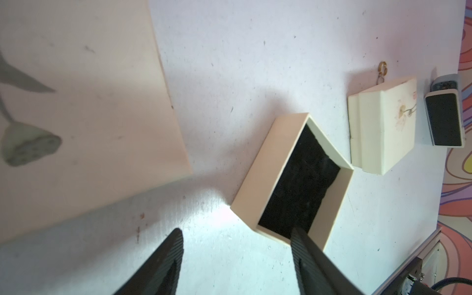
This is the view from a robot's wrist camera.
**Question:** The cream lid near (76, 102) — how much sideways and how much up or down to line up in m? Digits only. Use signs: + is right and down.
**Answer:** [-0.065, -0.072]

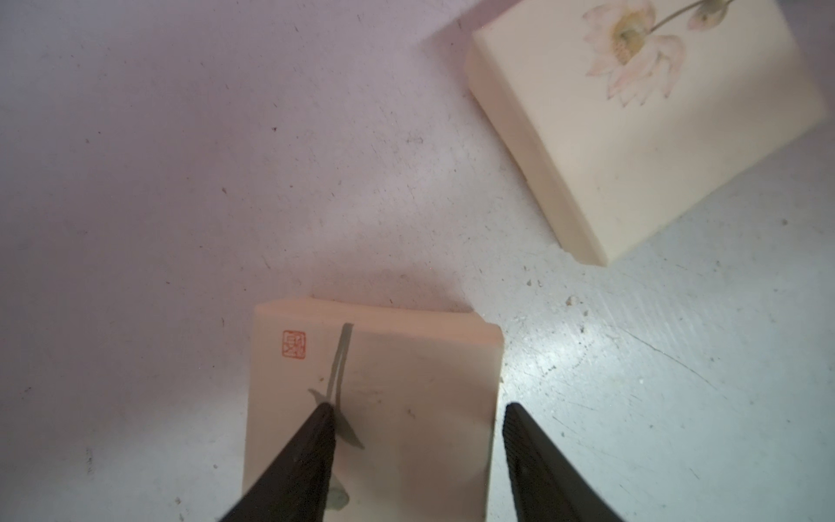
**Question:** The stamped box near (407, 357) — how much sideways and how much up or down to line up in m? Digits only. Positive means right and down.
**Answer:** [-0.004, -0.015]

